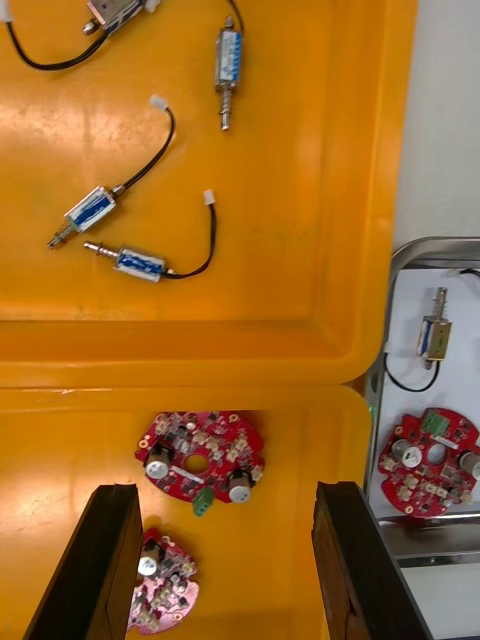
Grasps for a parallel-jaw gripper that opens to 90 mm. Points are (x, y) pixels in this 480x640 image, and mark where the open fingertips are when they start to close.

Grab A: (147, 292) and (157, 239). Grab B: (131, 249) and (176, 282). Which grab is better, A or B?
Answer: A

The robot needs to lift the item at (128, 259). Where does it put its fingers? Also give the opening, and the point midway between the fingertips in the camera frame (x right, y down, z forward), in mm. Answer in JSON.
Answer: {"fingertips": [[143, 293], [151, 234]], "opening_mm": 39, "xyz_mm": [-55, -30, 260]}

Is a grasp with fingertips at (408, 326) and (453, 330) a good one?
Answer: Yes

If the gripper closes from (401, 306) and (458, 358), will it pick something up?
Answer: Yes

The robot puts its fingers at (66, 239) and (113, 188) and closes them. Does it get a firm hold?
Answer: No

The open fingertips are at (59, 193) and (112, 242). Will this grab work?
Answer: Yes

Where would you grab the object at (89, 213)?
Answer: [[69, 189], [107, 238]]

